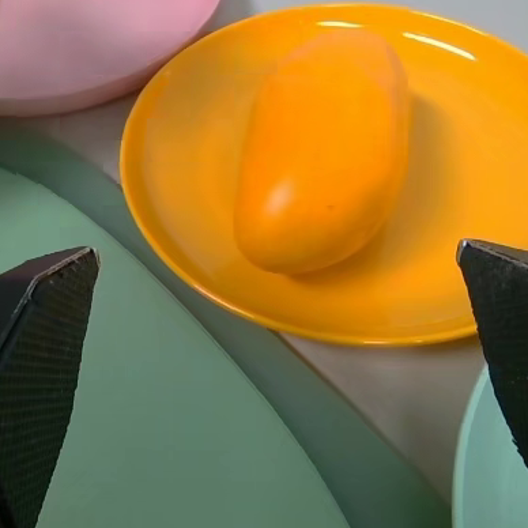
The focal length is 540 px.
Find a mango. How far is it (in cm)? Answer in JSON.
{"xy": [324, 146], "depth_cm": 17.9}
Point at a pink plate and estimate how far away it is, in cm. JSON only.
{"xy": [106, 8], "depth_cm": 33.5}
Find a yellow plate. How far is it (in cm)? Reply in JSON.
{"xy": [506, 159], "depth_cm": 22.8}
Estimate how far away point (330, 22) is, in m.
0.28
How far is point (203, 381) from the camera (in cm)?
18.3
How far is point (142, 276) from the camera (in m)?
0.21
